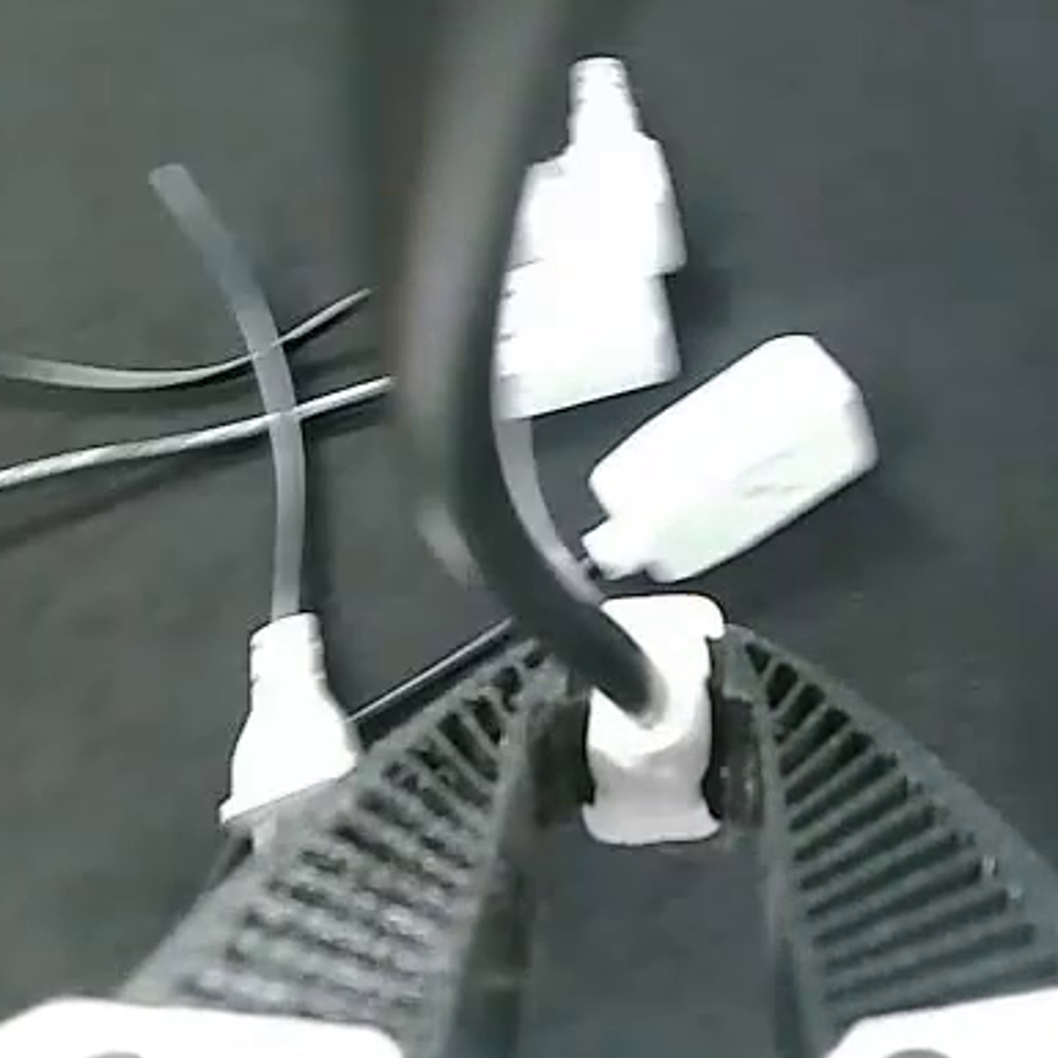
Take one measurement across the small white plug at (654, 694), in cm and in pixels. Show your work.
Actual size: about 2.5 cm
Edge pixels: (650, 846), (657, 598)
Apparent size = sqrt((657 - 650)^2 + (846 - 598)^2) = 248 px
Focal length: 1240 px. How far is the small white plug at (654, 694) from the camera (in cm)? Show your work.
Depth = focal length * actual size / apparent size = 1240 * 2.5 / 248 = 12.5 cm
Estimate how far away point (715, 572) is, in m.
0.24
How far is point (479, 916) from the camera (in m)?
0.09
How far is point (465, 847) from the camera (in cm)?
9.3
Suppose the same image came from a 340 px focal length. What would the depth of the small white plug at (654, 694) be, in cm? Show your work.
Depth = focal length * actual size / apparent size = 340 * 2.5 / 248 = 3.4 cm
